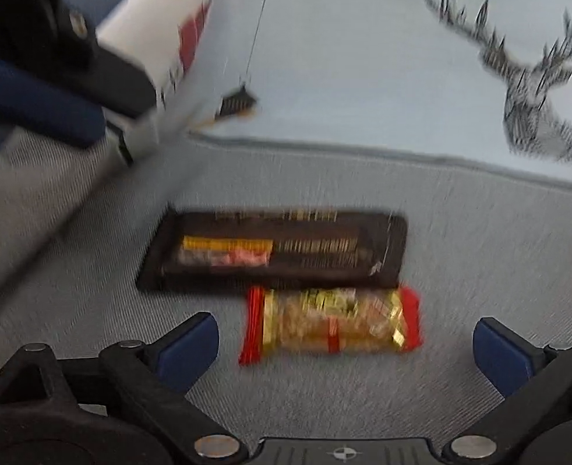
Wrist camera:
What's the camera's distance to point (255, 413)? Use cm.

The depth is 14.3 cm.

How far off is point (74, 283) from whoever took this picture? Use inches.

Roughly 7.7 in from the viewpoint.

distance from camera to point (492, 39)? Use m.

It's roughly 0.303 m from the lens.

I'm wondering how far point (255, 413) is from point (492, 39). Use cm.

About 32.6 cm apart.

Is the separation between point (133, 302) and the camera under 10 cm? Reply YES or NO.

NO

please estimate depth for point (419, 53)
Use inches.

Roughly 12.6 in from the viewpoint.

